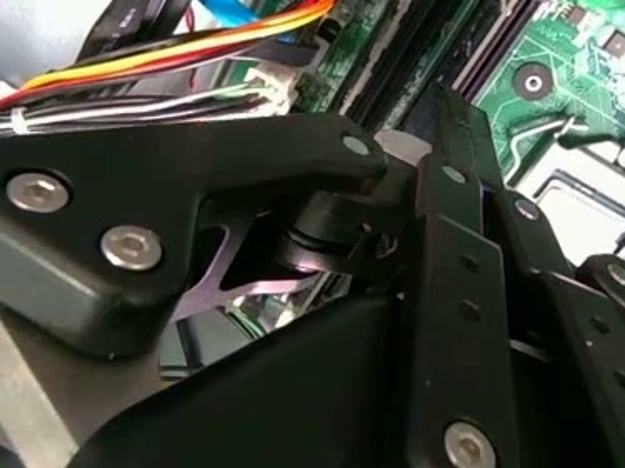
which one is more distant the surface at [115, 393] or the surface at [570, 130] The surface at [570, 130].
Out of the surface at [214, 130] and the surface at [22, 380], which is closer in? The surface at [22, 380].
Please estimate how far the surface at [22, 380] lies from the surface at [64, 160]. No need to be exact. Approx. 1 inch.
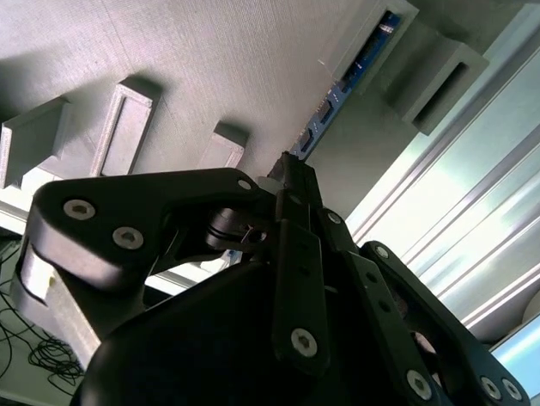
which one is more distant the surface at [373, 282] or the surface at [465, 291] The surface at [465, 291].
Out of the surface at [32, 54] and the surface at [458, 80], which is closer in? The surface at [458, 80].
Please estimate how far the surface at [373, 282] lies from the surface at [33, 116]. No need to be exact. Approx. 6 inches.
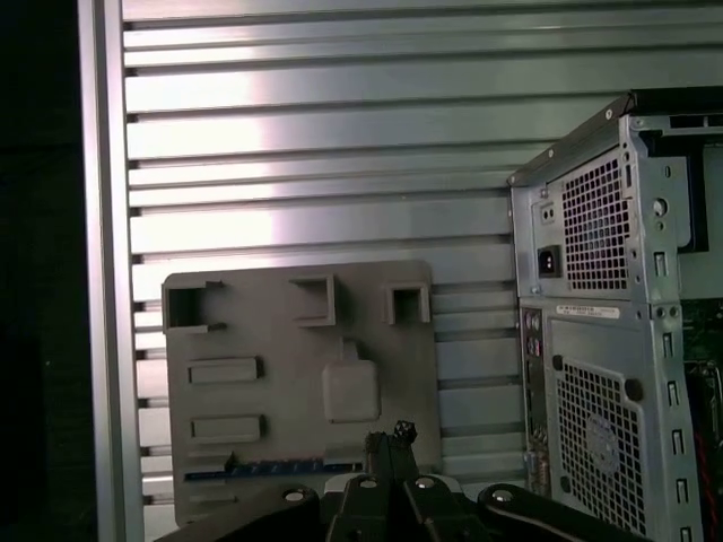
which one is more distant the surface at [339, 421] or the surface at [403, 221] The surface at [403, 221].
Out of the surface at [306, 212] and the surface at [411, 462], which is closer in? The surface at [411, 462].
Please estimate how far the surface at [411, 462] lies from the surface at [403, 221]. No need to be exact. Approx. 10 inches.
